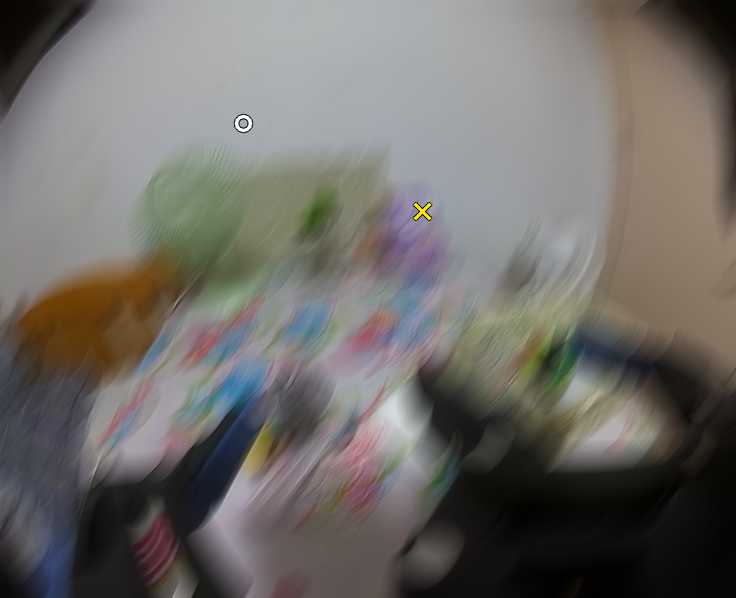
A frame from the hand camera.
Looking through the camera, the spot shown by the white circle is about 511 mm away.
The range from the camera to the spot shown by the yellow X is 680 mm.
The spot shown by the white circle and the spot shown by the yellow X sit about 515 mm from each other.
